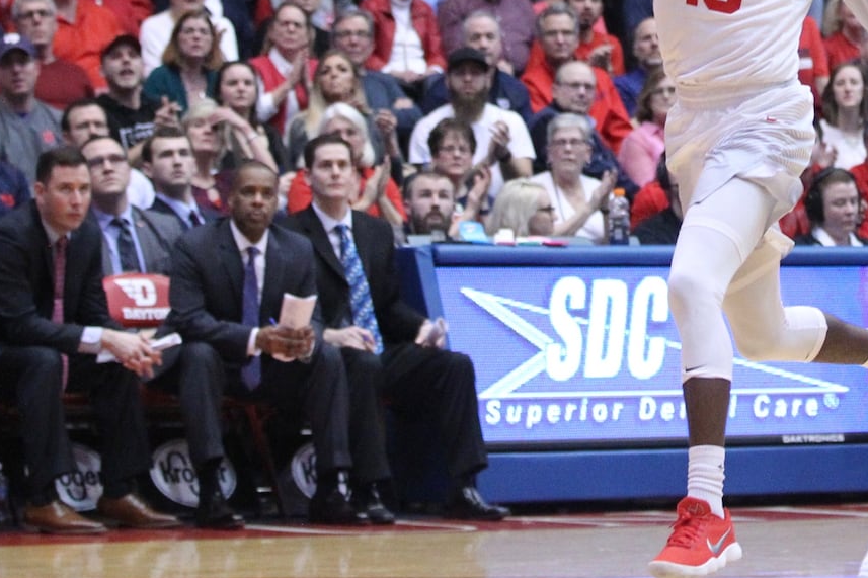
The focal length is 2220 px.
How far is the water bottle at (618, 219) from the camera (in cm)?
1271.9
